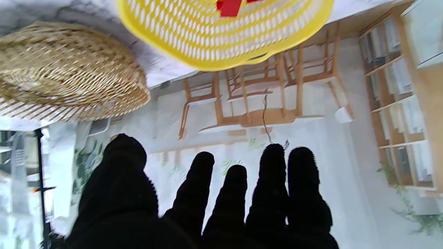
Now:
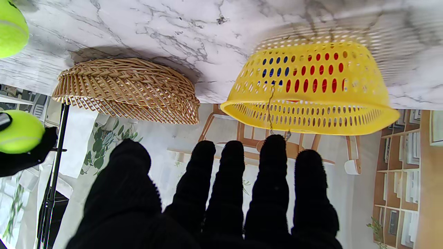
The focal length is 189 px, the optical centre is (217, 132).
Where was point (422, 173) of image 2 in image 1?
[419, 97]
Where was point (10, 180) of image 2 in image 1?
[7, 234]
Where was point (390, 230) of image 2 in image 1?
[404, 169]
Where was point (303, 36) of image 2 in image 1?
out of view
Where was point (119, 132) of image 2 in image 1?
[99, 150]
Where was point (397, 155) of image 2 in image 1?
[387, 89]
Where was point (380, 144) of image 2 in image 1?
[366, 83]
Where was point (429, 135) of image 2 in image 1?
[413, 58]
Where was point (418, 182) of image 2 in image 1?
[417, 109]
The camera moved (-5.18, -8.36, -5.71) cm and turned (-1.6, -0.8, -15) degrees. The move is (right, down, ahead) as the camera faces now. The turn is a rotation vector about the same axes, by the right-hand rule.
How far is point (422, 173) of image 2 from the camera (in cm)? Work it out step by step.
Match in image 1: (419, 97)
Lens distortion: too large to triangulate
Depth: about 57.3 cm
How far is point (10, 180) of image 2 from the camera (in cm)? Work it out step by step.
Match in image 1: (7, 234)
Lens distortion: too large to triangulate
Depth: about 151.4 cm
